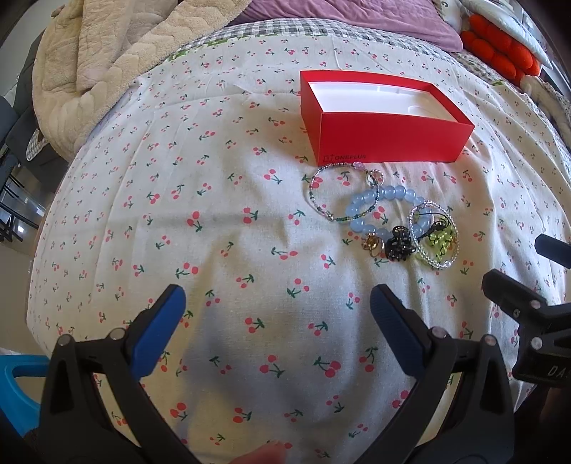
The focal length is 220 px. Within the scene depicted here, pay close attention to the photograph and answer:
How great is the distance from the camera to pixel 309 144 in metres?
0.207

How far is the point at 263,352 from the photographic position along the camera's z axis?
121 mm

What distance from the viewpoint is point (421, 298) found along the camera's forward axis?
0.422 feet

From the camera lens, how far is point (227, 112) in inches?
9.18

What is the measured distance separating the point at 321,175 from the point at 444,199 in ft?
0.416

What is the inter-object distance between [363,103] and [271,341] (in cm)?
22.2

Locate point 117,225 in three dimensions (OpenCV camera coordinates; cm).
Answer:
(-16.4, 0.0, 18.4)

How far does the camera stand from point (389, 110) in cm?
17.9

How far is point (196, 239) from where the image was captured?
0.540ft

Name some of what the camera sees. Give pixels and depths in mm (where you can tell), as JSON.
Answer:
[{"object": "clear bead bracelet", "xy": [448, 257]}, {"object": "gold ring", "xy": [371, 246]}, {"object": "thin multicolour bead bracelet", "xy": [316, 195]}, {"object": "beige quilt", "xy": [107, 53]}, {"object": "cherry-print bedsheet", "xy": [214, 200], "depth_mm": 179}, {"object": "blue bead bracelet", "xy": [387, 195]}]

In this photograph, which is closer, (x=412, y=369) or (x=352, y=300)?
(x=412, y=369)

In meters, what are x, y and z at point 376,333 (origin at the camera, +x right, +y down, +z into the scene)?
(0.066, 0.072, 0.122)

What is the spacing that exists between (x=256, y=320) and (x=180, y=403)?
0.087m

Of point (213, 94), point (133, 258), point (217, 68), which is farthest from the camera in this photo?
point (217, 68)

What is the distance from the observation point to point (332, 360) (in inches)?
4.62

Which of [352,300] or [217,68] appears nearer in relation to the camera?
[352,300]

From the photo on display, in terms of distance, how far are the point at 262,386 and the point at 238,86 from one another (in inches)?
12.92

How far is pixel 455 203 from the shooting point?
0.533 ft
